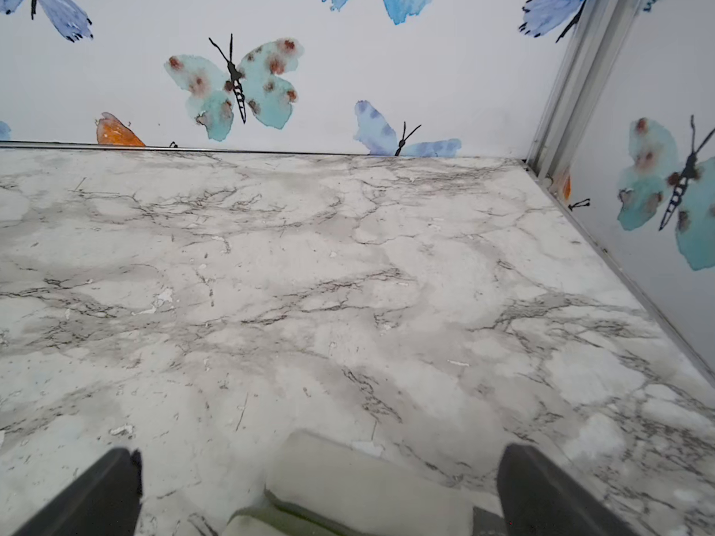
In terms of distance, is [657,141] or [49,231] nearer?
[49,231]

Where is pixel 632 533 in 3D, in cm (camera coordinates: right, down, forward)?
(4.5, 4.1, 7.3)

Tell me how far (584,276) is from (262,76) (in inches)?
14.12

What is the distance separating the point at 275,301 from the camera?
271 mm

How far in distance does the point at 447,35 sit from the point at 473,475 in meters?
0.388

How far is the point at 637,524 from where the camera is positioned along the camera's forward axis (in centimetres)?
19.9

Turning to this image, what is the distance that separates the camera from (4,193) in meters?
0.322

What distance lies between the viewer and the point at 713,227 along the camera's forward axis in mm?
337

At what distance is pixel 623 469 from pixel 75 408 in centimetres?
28.8

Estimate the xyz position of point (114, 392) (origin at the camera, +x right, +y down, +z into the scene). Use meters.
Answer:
(-0.137, 0.065, 0.206)

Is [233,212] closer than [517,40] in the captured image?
Yes

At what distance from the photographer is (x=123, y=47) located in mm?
376

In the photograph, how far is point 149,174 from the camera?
37.7cm

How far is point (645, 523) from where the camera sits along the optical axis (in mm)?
201

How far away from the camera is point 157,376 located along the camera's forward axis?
0.710ft

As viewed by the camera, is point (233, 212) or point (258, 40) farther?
point (258, 40)

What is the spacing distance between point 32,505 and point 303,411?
0.131 metres

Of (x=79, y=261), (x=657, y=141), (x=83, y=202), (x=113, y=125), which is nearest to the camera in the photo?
(x=79, y=261)

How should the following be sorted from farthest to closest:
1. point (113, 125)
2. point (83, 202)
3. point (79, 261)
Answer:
point (113, 125)
point (83, 202)
point (79, 261)

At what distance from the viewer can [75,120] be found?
409mm

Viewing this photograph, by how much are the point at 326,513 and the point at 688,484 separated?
18.3 centimetres

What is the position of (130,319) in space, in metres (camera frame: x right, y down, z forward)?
(-0.151, 0.032, 0.242)

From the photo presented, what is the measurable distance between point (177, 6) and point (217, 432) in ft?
1.255
